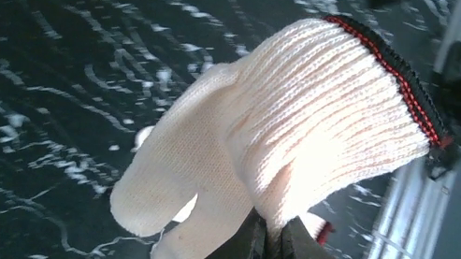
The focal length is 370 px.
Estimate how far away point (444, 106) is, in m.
0.508
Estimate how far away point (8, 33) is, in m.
0.291
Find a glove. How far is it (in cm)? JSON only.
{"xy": [322, 111], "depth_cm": 12.7}
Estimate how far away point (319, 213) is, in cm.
40.2
